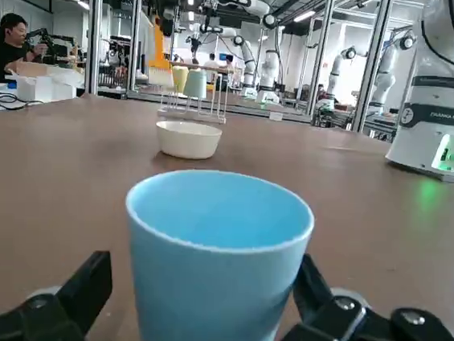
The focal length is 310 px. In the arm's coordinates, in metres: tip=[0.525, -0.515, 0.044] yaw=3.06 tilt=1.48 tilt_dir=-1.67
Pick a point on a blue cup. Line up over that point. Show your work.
Blue cup: pixel (220, 238)
Where the gripper would land: (194, 336)
Gap right in the picture ≈ 0.007 m
Gap up in the picture ≈ 0.008 m
Picture right, in the arm's axes = (cos(yaw), sin(yaw)) = (cos(3.06), sin(3.06)) = (-0.997, 0.082)
Picture up, in the arm's axes = (-sin(yaw), cos(yaw)) = (-0.082, -0.997)
Move = gap right × picture right + gap up × picture up = 0.007 × (-0.997, 0.082) + 0.008 × (-0.082, -0.997) = (-0.008, -0.007) m
Target = tip + move = (0.525, -0.515) + (-0.008, -0.007) = (0.517, -0.522) m
Distance to move = √((-0.008)² + (-0.007)²) = 0.011 m
Lined up before the move (within 0.02 m)? 0.011 < 0.02, so yes
